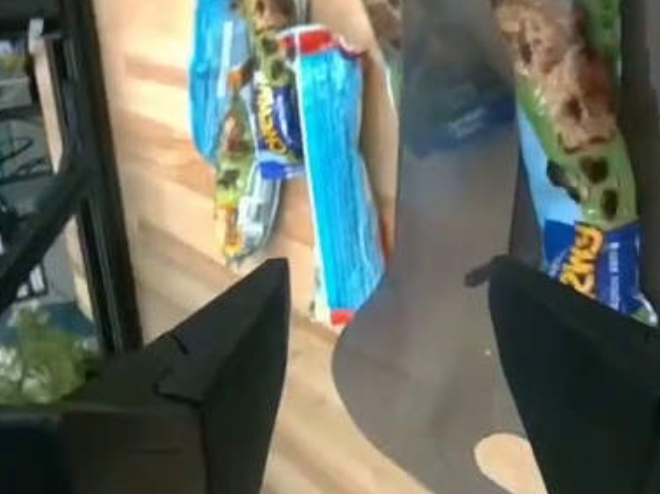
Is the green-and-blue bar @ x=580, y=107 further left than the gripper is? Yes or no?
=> No
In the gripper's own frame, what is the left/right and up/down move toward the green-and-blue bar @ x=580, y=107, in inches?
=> right by 2.0 and up by 0.9
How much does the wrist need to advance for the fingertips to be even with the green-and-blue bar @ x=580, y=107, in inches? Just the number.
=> 2.1
